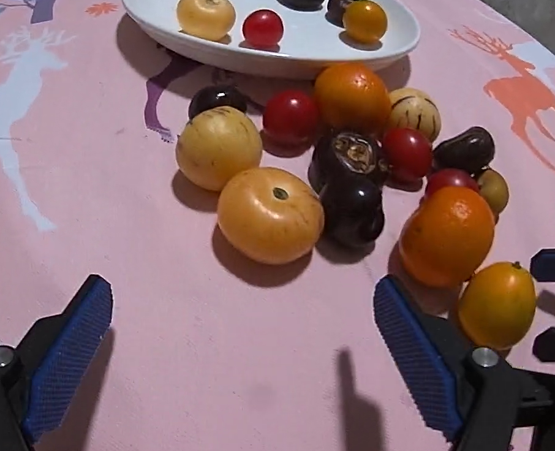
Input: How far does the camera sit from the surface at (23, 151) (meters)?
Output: roughly 0.175 meters
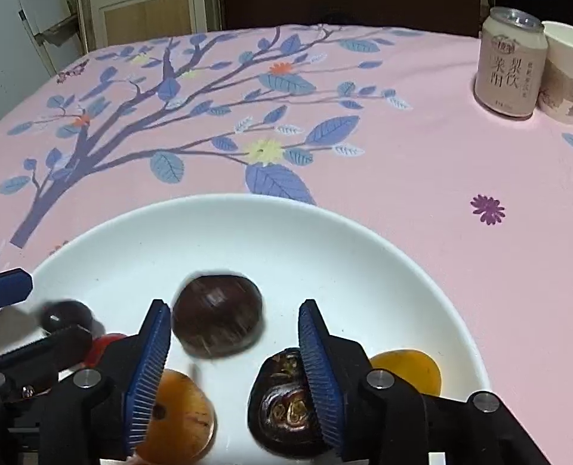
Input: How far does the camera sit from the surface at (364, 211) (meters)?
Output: roughly 0.235 meters
